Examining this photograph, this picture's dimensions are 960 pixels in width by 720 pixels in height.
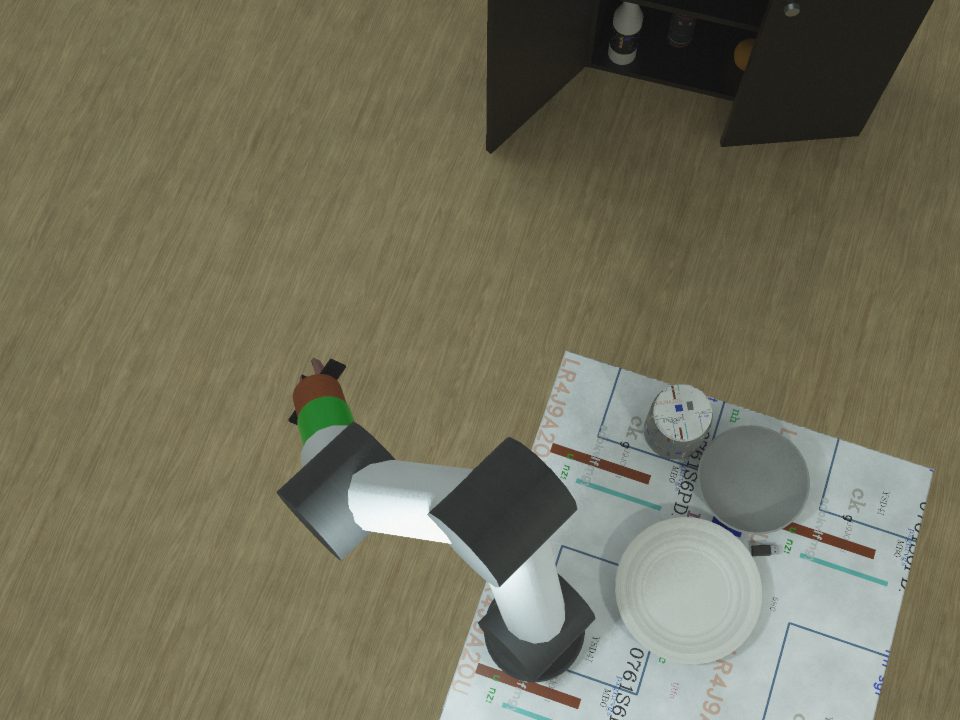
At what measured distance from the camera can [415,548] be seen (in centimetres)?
256.2

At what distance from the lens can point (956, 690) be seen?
247.7 cm

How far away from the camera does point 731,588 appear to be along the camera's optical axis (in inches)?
73.49

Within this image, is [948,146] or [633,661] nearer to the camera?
[633,661]

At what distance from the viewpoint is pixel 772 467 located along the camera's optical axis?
75.75 inches

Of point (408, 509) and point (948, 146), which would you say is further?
point (948, 146)

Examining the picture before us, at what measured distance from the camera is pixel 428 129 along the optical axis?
2.851 m

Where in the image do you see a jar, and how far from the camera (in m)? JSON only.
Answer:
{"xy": [678, 421], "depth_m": 1.844}

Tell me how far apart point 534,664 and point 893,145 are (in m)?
1.623

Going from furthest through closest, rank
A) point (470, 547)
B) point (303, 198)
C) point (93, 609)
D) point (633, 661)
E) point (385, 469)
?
point (303, 198), point (93, 609), point (633, 661), point (385, 469), point (470, 547)

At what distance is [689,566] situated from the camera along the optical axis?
187.9 cm

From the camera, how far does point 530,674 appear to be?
1710 millimetres

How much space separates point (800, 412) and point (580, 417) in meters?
0.848

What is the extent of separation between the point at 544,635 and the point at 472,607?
0.866 meters

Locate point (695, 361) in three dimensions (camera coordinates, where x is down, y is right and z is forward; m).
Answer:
(0.003, 0.429, 2.684)

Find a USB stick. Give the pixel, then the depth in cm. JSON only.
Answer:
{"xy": [764, 550], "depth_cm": 188.0}

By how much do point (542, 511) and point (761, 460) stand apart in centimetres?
68.6

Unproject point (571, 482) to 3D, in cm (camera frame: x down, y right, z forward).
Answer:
(17.5, 13.0, 192.2)

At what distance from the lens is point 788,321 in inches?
106.73
